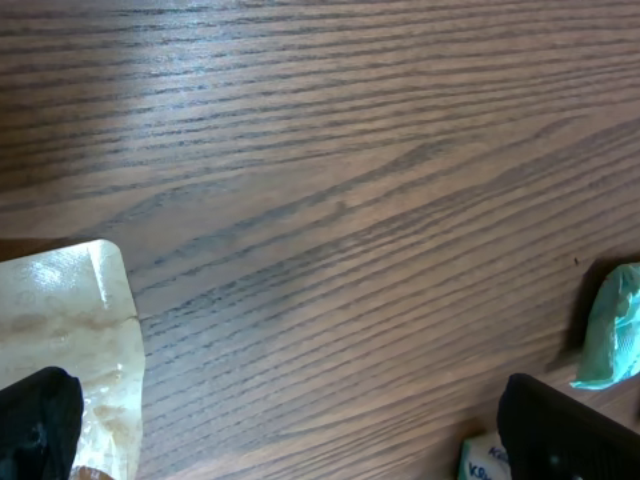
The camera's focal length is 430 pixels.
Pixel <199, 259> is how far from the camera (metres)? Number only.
0.149
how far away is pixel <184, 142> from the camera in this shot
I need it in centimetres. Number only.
13.4
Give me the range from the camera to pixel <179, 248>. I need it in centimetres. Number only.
14.5
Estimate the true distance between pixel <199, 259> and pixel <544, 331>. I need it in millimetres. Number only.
206
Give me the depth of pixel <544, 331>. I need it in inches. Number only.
10.1
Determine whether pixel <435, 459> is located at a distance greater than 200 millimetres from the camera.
Yes
